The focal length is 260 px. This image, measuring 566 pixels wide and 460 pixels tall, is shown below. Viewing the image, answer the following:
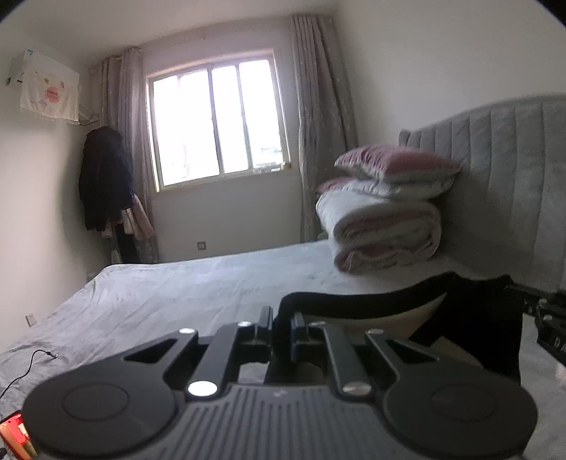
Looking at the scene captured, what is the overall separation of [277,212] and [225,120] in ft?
3.543

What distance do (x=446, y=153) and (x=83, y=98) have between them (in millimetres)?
3025

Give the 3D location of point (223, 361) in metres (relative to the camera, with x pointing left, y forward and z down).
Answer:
(0.017, 0.074, 0.034)

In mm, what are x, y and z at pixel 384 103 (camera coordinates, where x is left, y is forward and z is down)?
(-786, 1642, -1086)

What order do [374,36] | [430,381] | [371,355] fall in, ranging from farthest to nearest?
1. [374,36]
2. [371,355]
3. [430,381]

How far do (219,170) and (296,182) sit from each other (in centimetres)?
77.7

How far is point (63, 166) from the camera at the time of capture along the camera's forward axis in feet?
5.465

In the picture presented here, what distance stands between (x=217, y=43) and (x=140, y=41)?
83.6cm

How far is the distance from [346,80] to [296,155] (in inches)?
37.26

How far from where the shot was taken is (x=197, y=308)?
0.934 meters

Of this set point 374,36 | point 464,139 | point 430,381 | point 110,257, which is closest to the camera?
point 430,381

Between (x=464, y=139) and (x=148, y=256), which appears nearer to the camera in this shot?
(x=464, y=139)

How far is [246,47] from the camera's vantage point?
2.058 metres

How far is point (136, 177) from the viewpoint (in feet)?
7.377

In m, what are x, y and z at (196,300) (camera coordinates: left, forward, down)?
(0.323, 0.997, 0.200)

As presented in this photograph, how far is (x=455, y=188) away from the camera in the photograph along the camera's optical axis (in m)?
0.979

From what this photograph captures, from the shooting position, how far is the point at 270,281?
3.591 feet

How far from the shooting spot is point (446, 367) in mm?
63

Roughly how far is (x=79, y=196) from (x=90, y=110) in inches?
35.71

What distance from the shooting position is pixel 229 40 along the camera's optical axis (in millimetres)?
2017

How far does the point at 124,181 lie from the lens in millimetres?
2043

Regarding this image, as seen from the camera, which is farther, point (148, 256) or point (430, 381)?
point (148, 256)
